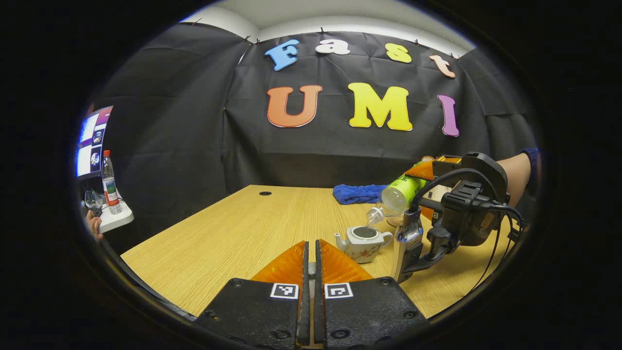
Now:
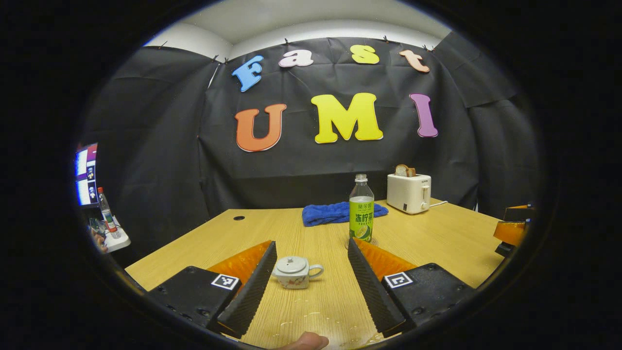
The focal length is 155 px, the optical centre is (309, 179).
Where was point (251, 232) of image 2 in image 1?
[285, 207]
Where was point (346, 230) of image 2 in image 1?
[382, 210]
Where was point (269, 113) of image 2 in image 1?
[305, 92]
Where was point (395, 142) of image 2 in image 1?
[423, 135]
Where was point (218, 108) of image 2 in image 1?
[249, 82]
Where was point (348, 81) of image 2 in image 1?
[383, 74]
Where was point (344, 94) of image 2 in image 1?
[379, 85]
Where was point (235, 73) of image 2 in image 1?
[268, 53]
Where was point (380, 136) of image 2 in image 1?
[409, 128]
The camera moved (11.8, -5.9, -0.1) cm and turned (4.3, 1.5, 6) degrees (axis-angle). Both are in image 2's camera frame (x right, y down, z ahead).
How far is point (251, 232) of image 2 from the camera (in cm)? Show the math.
In image 1: (285, 207)
Lens distortion: too large to triangulate
Depth by eye ≈ 47.1 cm
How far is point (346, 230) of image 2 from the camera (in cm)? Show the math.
In image 1: (382, 210)
Lens distortion: too large to triangulate
Depth by eye ≈ 45.0 cm
